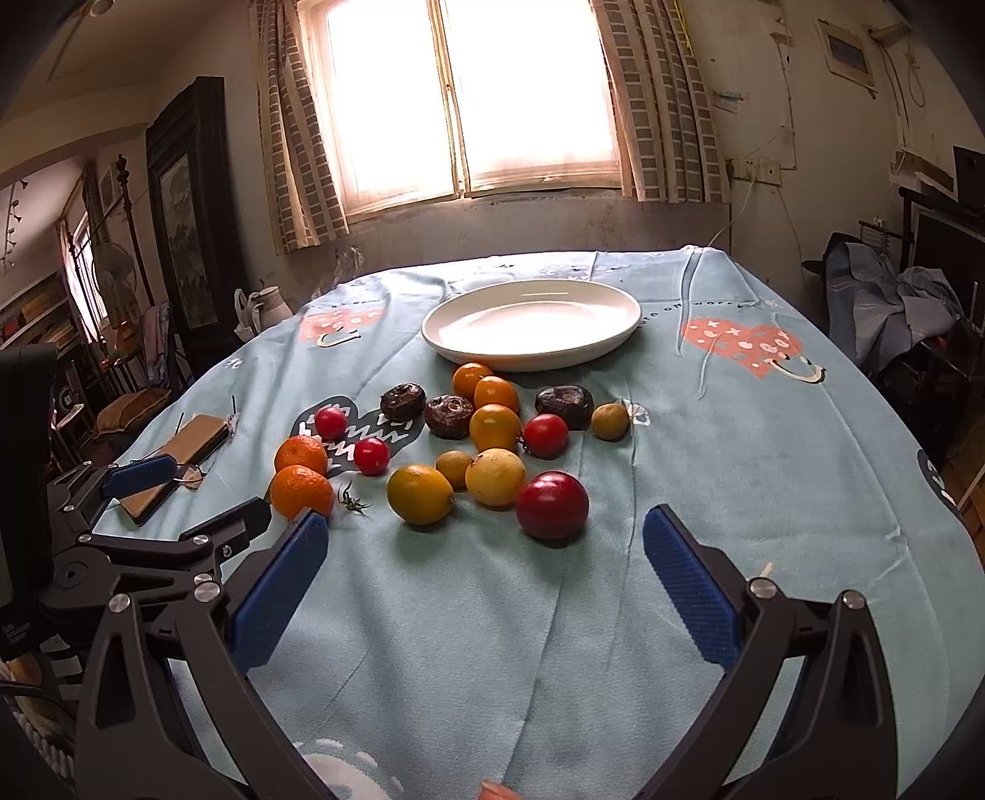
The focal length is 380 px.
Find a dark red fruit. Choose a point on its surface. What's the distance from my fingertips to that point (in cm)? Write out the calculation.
Where the fingertips would meet: pixel (491, 506), depth ≈ 12.9 cm
Dark red fruit: pixel (552, 504), depth ≈ 19.3 cm
Forward = object depth - fingertip depth = 19.3 - 12.9 = 6.4 cm
Right of the fingertips ≈ 3.3 cm
Down from the fingertips ≈ 1.7 cm
Distance = √(forward² + right² + down²) = √(6.4² + 3.3² + 1.7²) = 7.4 cm
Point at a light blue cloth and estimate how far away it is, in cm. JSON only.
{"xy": [446, 660], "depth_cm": 14.6}
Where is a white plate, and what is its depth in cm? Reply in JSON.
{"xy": [552, 323], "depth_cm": 45.8}
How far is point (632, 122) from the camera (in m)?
0.751
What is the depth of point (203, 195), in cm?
111.4
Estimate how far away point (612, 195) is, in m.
1.054
